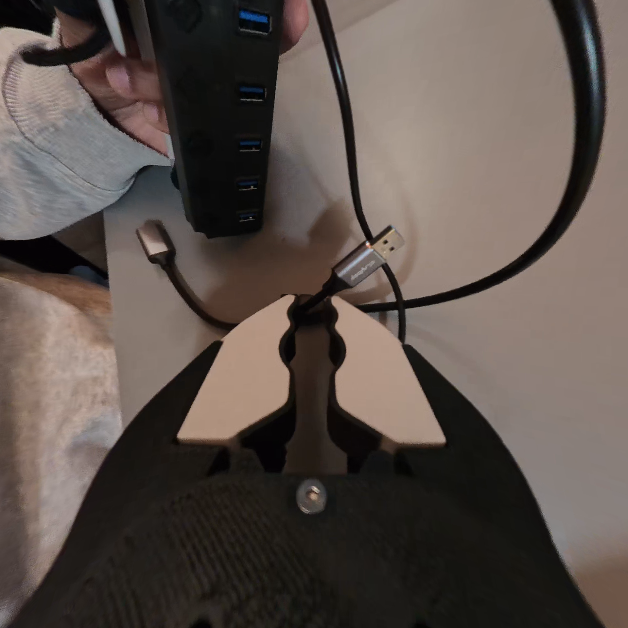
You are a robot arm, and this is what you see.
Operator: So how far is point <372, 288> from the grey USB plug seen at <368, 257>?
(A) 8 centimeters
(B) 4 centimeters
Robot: B
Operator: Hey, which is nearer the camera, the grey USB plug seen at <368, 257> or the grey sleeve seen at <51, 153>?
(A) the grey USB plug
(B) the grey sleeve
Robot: A
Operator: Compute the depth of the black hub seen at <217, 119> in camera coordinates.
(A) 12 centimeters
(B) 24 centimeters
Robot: A
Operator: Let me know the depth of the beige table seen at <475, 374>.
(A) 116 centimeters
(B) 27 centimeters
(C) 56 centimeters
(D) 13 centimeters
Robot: D
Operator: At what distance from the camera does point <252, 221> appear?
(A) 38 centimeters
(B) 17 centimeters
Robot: B
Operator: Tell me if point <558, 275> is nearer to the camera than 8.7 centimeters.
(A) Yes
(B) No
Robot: B
